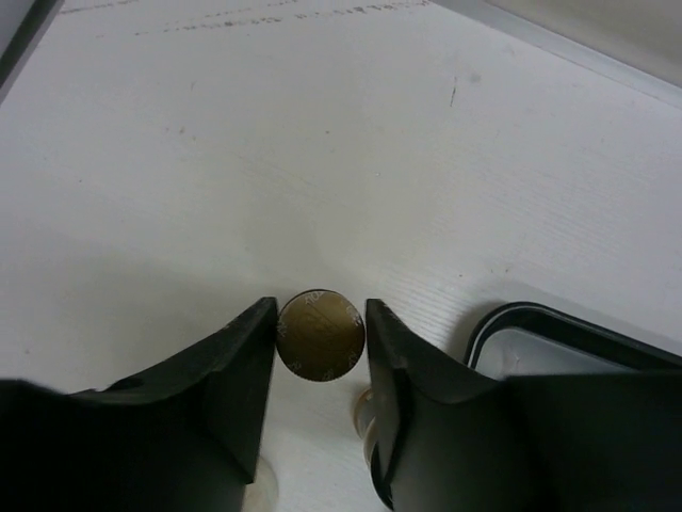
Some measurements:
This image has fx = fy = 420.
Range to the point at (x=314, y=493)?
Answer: Roughly 263 mm from the viewpoint.
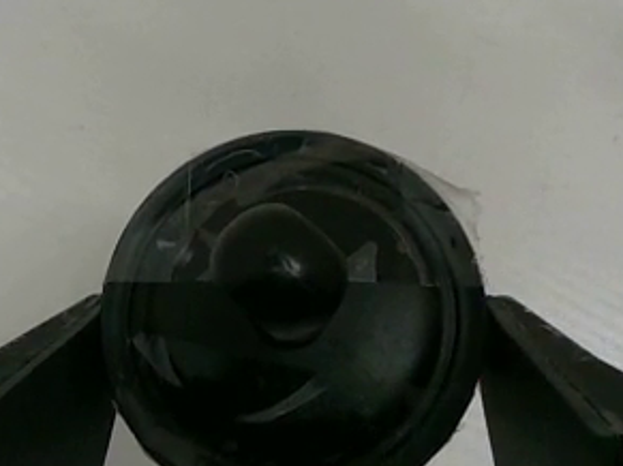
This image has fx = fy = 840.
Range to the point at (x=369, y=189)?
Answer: Roughly 135 mm from the viewpoint.
